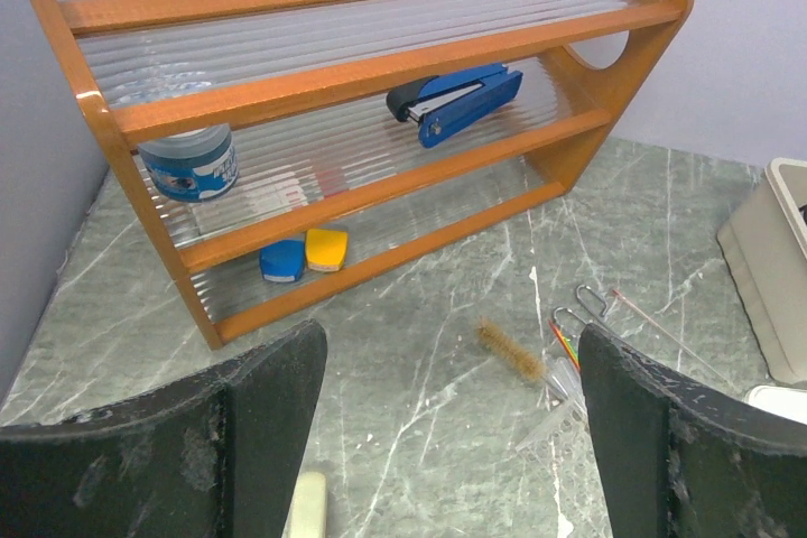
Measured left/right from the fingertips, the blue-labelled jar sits 197 mm left.
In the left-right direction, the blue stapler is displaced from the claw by 25 mm left.
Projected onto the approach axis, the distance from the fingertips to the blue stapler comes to 356 mm.
